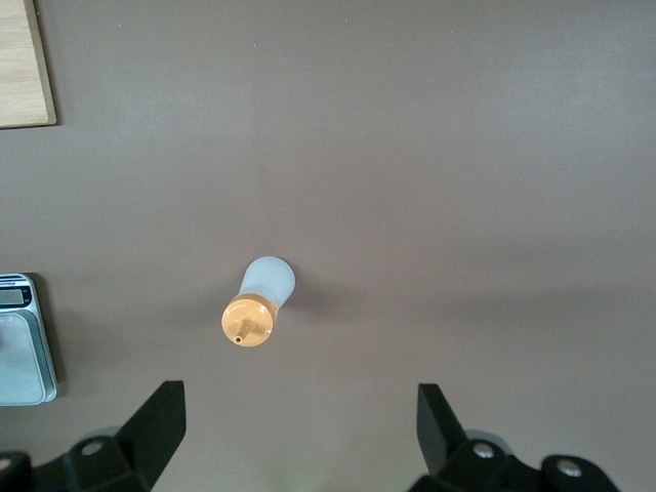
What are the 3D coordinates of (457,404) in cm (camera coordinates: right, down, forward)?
(19.0, 23.4, 59.0)

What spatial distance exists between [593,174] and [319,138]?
0.359 meters

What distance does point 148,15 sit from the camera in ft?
1.628

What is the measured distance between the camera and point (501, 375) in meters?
0.576

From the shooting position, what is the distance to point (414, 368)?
0.580 metres

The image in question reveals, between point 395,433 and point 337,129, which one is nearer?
point 337,129

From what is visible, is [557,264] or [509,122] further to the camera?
[557,264]

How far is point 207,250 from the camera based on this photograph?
1.830 ft

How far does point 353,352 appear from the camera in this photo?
579 mm

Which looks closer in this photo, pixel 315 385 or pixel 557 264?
pixel 557 264

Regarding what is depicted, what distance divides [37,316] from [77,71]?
34.9 centimetres

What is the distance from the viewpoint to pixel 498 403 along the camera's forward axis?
0.586 metres

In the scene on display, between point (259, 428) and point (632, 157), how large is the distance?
0.647 m

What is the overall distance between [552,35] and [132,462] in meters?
0.586

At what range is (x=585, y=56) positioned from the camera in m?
0.481

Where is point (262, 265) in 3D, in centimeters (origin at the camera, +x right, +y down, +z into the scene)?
(-8.9, 2.4, 52.4)

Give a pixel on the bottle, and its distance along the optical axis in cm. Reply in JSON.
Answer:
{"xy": [257, 308], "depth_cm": 40.3}

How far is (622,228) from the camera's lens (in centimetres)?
52.2
